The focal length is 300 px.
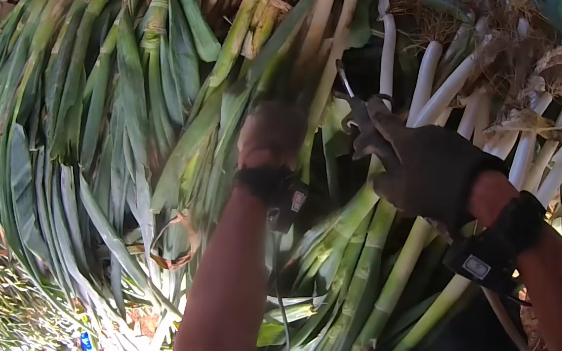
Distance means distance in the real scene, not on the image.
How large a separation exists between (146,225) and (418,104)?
44.6 cm

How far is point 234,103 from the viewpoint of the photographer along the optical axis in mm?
410

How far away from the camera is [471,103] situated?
1.101 feet

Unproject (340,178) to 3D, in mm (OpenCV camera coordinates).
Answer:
(88, 4, 443)

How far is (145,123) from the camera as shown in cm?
40.1

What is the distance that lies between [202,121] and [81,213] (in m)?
0.245

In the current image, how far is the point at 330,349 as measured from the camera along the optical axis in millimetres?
347

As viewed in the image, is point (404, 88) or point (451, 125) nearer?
point (451, 125)

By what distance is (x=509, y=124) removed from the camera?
282 mm

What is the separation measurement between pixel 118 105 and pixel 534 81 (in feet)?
1.880

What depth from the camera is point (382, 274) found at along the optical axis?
0.354 meters

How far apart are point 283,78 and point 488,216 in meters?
0.354

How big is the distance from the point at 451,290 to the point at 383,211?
0.432ft

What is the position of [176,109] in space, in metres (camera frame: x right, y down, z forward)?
(-0.161, -0.104, 0.441)

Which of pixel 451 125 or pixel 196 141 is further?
pixel 196 141

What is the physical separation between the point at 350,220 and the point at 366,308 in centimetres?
11.4

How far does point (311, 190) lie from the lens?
1.512 ft

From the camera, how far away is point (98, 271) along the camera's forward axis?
458mm

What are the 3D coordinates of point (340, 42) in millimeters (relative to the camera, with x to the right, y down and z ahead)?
(89, -207, 431)

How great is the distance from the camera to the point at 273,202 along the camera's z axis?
34.2cm
